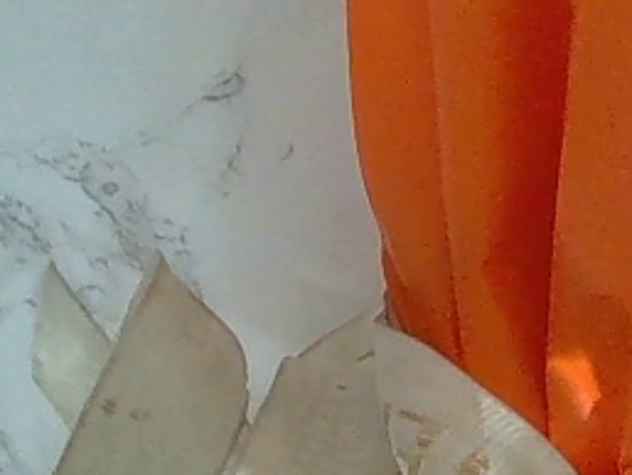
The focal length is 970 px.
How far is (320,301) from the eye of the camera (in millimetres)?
231

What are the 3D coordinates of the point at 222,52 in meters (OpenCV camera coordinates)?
(-0.023, -0.047, 0.257)

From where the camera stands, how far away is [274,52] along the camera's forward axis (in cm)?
24.7

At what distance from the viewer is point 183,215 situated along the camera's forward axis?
258mm

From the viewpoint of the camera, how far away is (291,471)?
0.521ft

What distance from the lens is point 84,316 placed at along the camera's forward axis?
0.856 ft

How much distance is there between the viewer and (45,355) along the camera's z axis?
27.0 centimetres

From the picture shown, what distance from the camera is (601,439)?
0.15 meters

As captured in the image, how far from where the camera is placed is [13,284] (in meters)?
0.29

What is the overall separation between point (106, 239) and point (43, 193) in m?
0.03

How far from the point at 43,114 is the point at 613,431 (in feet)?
0.65

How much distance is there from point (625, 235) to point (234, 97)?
0.13m

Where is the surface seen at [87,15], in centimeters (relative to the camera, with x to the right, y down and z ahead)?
(-6.3, -6.2, 28.6)

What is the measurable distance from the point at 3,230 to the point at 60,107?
0.04 metres

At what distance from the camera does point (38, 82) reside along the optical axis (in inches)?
11.57

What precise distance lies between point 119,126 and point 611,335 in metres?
0.17

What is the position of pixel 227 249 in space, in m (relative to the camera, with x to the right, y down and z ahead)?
(-0.021, 0.003, 0.249)
